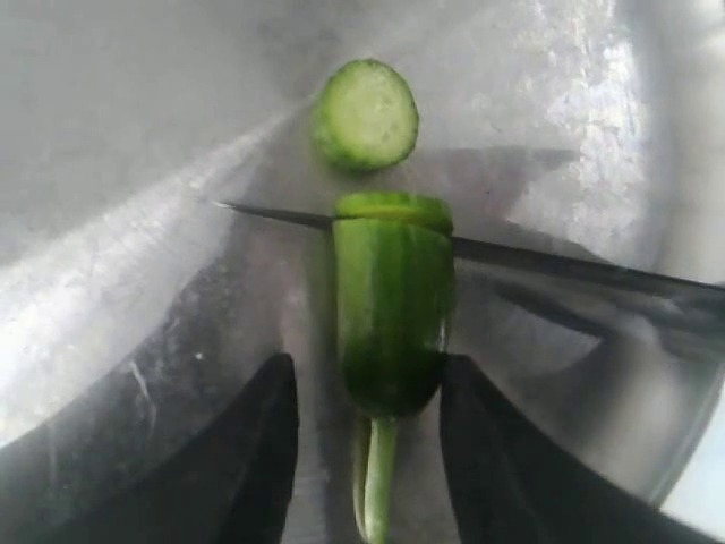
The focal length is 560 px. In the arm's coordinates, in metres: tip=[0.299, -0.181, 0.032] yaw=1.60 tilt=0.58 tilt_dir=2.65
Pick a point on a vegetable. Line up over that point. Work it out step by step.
Vegetable: pixel (390, 316)
Going straight down, the gripper lands at: (368, 395)
Gap right in the image ≈ -0.001 m
Gap up in the image ≈ 0.017 m
Image right, in the arm's axes = (cos(yaw), sin(yaw)) = (cos(1.60), sin(1.60)) = (-0.029, 1.000)
Image up, in the arm's axes = (-sin(yaw), cos(yaw)) = (-1.000, -0.029)
Move = gap right × image right + gap up × image up = -0.001 × (-0.029, 1.000) + 0.017 × (-1.000, -0.029) = (-0.017, -0.001) m
New position = tip + move = (0.299, -0.181) + (-0.017, -0.001) = (0.282, -0.182) m
Distance to move = √((-0.017)² + (-0.001)²) = 0.017 m
Lined up before the move (within 0.02 m)? 0.017 < 0.02, so yes
